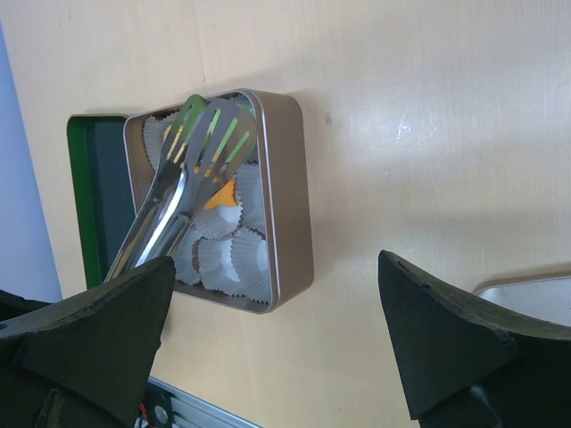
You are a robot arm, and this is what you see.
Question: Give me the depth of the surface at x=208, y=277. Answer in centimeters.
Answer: 36.7 centimeters

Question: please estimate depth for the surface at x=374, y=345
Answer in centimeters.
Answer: 30.0 centimeters

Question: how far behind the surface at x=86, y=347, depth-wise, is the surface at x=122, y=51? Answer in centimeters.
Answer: 34.7 centimeters

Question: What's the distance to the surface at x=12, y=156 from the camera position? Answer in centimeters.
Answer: 67.3 centimeters

